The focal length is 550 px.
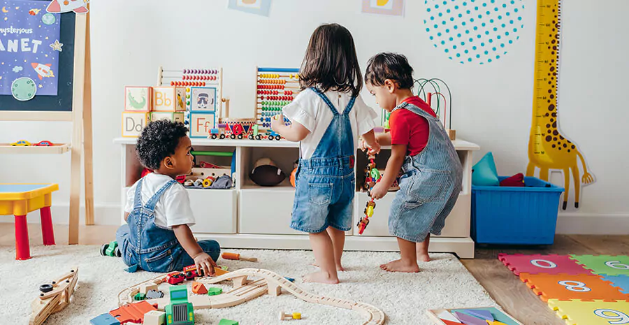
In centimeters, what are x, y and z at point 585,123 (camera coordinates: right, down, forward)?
(139, -20, 284)

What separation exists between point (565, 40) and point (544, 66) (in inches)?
6.6

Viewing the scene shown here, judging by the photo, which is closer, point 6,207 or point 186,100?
point 6,207

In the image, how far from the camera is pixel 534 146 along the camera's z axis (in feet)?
9.34

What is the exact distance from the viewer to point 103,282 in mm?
1888

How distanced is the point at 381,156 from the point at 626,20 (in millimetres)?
1431

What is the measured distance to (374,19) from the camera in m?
2.78

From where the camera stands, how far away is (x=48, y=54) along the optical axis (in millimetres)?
2455

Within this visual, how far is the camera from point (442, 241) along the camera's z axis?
2.39 metres

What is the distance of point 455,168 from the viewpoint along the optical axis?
6.79 ft

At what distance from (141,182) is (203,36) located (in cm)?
105

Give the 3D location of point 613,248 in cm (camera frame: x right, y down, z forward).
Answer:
(139, 40, 258)

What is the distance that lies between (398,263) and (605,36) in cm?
168

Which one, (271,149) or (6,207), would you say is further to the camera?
(271,149)

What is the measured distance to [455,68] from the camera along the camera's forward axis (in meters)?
2.81

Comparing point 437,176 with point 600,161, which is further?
point 600,161

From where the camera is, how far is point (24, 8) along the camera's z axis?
2.46m

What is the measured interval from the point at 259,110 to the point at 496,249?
132 cm

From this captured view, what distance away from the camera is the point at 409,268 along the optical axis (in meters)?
2.10

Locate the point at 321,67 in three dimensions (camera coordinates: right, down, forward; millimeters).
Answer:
(24, -315, 1835)

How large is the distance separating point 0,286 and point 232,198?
932 mm
